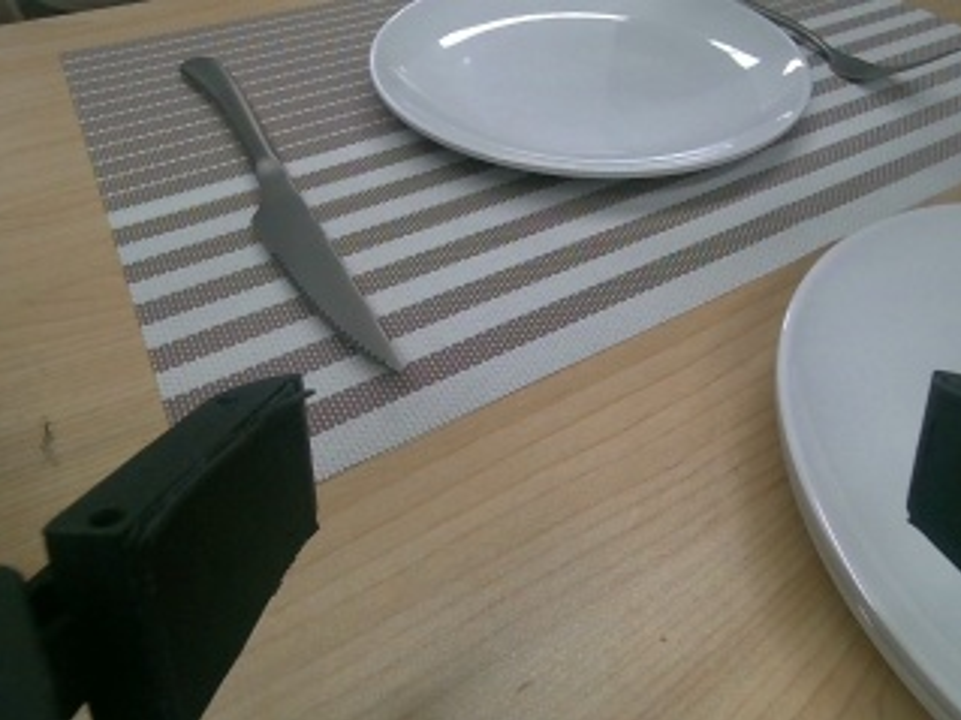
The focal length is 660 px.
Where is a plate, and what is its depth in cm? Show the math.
Position in the image: (607, 88)
Edge pixels: (378, 88), (808, 88)
Apparent size = 808 - 378 = 430 px
Actual size: about 18.6 cm
Depth = focal length * actual size / apparent size = 660 * 18.6 / 430 = 28.5 cm
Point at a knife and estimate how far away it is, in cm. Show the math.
Position in the image: (287, 230)
Edge pixels: (257, 236), (306, 206)
Apparent size = sqrt((306 - 257)^2 + (236 - 206)^2) = 57 px
Actual size: about 2.1 cm
Depth = focal length * actual size / apparent size = 660 * 2.1 / 57 = 24.3 cm
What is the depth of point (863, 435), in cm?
17.8
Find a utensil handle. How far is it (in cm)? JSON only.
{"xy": [203, 70], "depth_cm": 30.3}
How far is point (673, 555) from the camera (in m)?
0.16
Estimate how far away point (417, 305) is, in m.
0.21
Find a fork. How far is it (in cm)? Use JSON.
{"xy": [860, 70], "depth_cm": 33.3}
